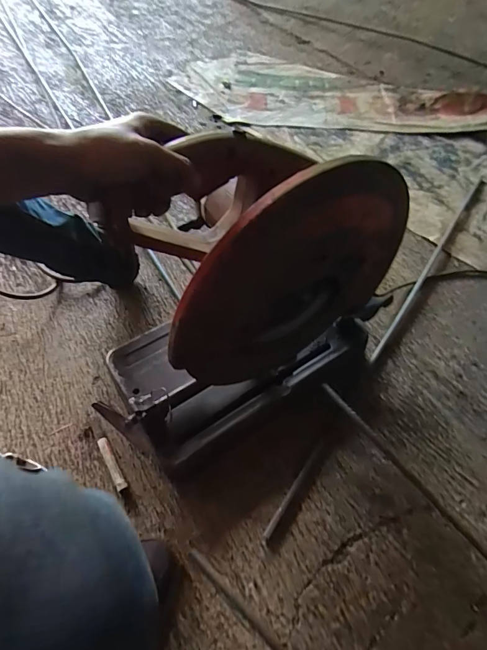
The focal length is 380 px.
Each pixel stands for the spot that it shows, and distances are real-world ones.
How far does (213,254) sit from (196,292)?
0.042 metres

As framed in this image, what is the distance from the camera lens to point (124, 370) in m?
0.697

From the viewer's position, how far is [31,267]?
915 mm

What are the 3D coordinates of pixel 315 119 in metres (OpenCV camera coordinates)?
(0.255, -0.729, 1.354)

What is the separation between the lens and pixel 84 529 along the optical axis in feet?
0.444

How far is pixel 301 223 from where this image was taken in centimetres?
37.1

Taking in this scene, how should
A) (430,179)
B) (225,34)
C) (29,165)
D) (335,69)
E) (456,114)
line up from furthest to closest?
(225,34)
(335,69)
(456,114)
(430,179)
(29,165)

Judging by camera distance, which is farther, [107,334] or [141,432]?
[107,334]

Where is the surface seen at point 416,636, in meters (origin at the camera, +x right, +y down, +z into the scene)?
(0.246, 0.443, 0.542)

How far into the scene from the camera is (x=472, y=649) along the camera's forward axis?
1.743ft

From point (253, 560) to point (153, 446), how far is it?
0.232 metres

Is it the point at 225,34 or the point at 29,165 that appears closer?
the point at 29,165

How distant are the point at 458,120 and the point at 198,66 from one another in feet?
3.349

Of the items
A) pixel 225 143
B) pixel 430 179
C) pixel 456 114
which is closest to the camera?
pixel 225 143

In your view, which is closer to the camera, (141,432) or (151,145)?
(151,145)

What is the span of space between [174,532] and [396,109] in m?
1.526

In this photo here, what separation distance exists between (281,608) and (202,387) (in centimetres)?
34.7

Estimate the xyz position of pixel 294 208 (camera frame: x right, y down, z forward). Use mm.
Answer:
(48, -110, 359)

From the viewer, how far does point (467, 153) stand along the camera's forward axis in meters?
1.271

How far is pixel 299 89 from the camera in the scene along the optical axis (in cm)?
146.8

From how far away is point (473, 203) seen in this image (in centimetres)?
111.5

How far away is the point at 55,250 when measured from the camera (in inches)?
26.09

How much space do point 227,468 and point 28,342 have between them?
1.615 ft
